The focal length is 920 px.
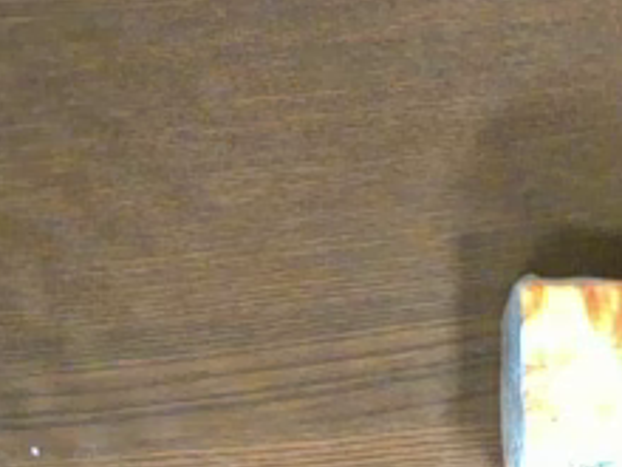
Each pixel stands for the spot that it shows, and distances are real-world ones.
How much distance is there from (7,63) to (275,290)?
145mm

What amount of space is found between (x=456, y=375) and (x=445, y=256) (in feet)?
0.148

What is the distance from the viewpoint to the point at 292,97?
368 mm

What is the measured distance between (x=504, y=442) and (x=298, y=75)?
161mm

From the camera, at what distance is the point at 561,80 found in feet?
1.193

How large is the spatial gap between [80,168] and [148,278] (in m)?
0.053

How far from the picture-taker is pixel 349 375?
0.359 m

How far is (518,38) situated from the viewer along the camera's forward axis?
0.366 meters

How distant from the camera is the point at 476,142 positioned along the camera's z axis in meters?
0.363

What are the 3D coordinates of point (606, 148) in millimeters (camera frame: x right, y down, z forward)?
(116, -34, 361)

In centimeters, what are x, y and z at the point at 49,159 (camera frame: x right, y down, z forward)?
(-10.6, -3.0, 37.0)

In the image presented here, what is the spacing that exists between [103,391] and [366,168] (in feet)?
0.440

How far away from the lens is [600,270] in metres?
0.358

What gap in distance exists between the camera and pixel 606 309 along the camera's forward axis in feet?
1.069

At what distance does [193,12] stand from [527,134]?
0.144 metres

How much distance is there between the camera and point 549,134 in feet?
1.188

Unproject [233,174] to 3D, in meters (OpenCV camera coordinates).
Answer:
(-0.031, -0.024, 0.366)

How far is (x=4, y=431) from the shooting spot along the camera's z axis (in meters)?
0.362
